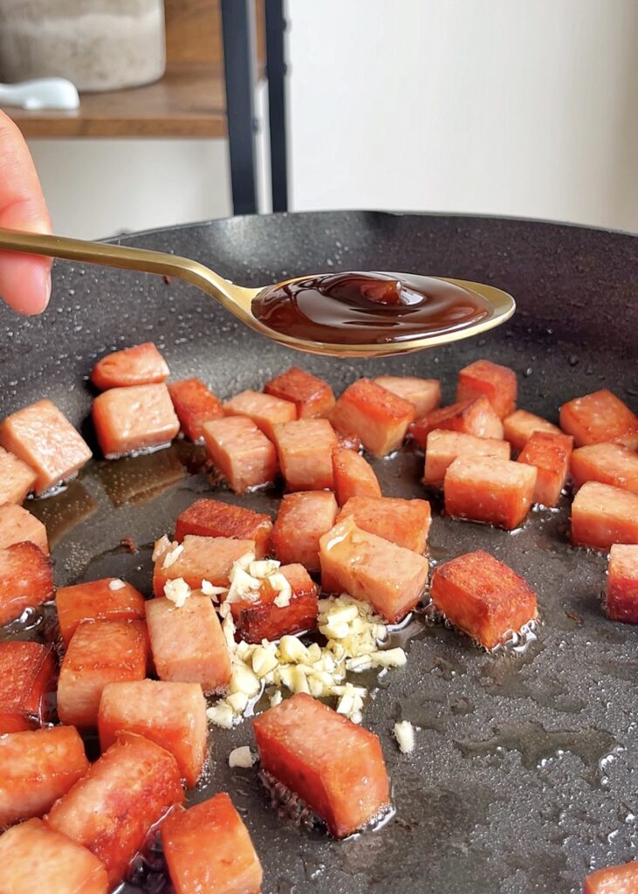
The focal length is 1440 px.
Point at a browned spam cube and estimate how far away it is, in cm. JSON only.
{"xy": [119, 802], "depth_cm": 26.4}
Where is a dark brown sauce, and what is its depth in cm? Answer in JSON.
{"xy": [368, 306], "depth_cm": 32.5}
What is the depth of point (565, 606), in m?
0.32
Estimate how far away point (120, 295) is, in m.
0.39
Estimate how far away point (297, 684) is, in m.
0.30
